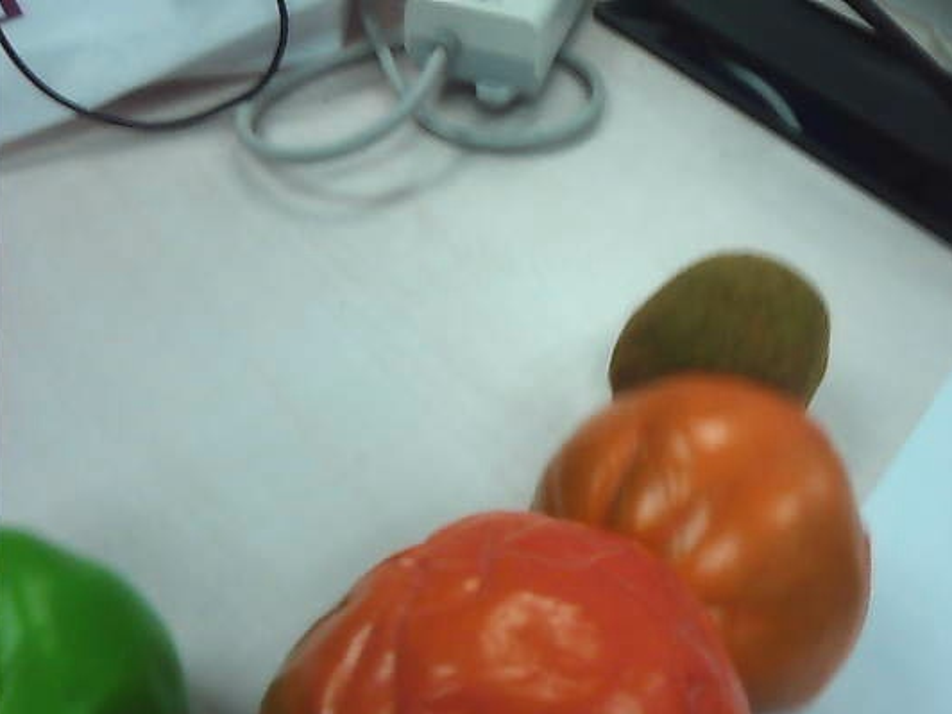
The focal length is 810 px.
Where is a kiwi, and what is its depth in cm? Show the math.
Pixel: (738, 314)
Edge pixels: (628, 320), (830, 332)
Apparent size = √((830 - 628)² + (332 - 320)²) = 202 px
Actual size ≈ 5.9 cm
Depth = focal length · actual size / apparent size = 810 · 5.9 / 202 = 23.7 cm
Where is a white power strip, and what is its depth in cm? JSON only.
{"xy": [503, 43], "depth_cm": 33.4}
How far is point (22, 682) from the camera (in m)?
0.13
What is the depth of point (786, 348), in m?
0.22
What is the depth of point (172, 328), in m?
0.27
